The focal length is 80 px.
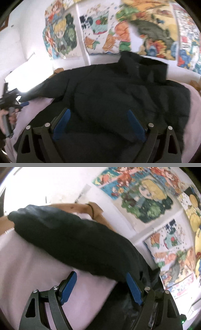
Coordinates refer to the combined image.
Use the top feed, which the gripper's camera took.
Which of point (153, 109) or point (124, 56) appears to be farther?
point (124, 56)

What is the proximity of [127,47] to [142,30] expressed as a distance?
0.396ft

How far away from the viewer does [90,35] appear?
36.0cm

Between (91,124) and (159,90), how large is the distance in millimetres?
238

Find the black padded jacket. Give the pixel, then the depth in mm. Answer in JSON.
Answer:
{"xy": [119, 90], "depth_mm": 240}

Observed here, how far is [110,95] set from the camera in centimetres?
23.1

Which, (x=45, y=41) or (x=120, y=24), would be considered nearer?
(x=120, y=24)

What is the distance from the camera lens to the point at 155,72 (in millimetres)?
242

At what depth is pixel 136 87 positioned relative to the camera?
0.765 feet

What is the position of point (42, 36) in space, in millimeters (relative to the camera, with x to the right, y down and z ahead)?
(-600, -537, 516)

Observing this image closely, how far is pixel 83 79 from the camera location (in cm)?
31.9

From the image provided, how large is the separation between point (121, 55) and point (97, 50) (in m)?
0.153

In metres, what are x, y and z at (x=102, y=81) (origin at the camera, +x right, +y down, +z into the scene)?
(0.011, -0.019, 0.290)

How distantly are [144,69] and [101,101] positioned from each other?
217 mm

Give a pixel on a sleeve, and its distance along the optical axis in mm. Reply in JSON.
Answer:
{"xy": [37, 91], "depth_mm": 289}

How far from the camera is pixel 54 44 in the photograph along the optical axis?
520 mm

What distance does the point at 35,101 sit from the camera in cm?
29.7

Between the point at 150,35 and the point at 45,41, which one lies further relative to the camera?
the point at 45,41

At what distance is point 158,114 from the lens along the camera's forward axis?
161 mm
